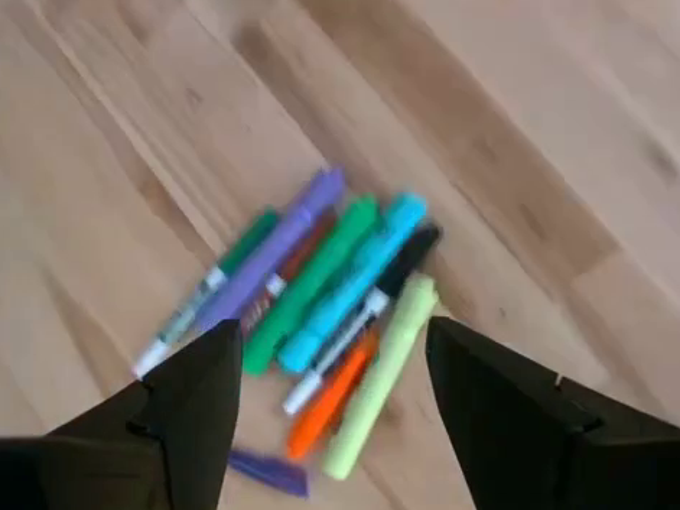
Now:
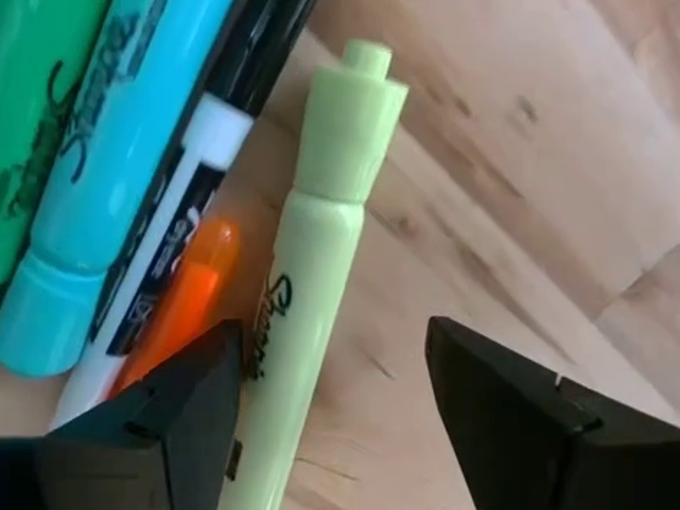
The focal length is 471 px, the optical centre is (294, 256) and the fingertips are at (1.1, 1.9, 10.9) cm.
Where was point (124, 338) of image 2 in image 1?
[326, 370]
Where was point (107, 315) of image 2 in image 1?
[322, 360]
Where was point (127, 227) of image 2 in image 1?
[336, 324]
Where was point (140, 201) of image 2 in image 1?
[344, 318]
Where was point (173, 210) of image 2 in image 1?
[356, 326]
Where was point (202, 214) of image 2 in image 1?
[366, 331]
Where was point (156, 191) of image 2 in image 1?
[352, 317]
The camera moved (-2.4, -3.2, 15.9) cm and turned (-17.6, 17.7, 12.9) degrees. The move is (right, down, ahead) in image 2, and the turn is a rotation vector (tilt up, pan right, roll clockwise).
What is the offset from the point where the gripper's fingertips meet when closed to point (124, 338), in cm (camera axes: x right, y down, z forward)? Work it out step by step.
Match in image 1: (326, 370)
Lens distortion: small
With the camera's turn undone = (326, 370) rotated by (17.6, -17.7, -12.9) degrees = (188, 231)
Disparity in y = 231 - 338 = -107 px
Pixels from centre = 231 - 256 = -25 px
Depth = (focal length * move down - pixels from centre * move ahead) / disparity = (471 * (-3.2) - (-25) * 15.9) / (-107) = (-1507.2 - (-397.5)) / (-107) = -1109.7 / (-107) = 10.4 cm
Right of the camera = (x - centre x) * depth / focal length = (124 - 294) * 10.4 / 471 = -3.8 cm
Down from the camera = (y - centre y) * depth / focal length = (338 - 256) * 10.4 / 471 = 1.8 cm
From the fingertips = (right, down, depth) - fingertips = (-3.8, 1.8, 10.4) - (1.1, 1.9, 10.9) = (-4.9, -0.1, -0.5) cm
If I closed now, would that point be between the fingertips? maybe
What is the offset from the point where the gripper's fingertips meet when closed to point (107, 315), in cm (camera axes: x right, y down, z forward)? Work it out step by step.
Match in image 1: (322, 360)
Lens distortion: small
With the camera's turn undone = (322, 360) rotated by (17.6, -17.7, -12.9) degrees = (181, 222)
Disparity in y = 222 - 315 = -93 px
Pixels from centre = 222 - 256 = -34 px
Depth = (focal length * move down - pixels from centre * move ahead) / disparity = (471 * (-3.2) - (-34) * 15.9) / (-93) = (-1507.2 - (-540.6)) / (-93) = -966.6 / (-93) = 10.4 cm
Right of the camera = (x - centre x) * depth / focal length = (107 - 294) * 10.4 / 471 = -4.1 cm
Down from the camera = (y - centre y) * depth / focal length = (315 - 256) * 10.4 / 471 = 1.3 cm
From the fingertips = (right, down, depth) - fingertips = (-4.1, 1.3, 10.4) - (1.1, 1.9, 10.9) = (-5.2, -0.6, -0.5) cm
If I closed now, would that point be between the fingertips? no
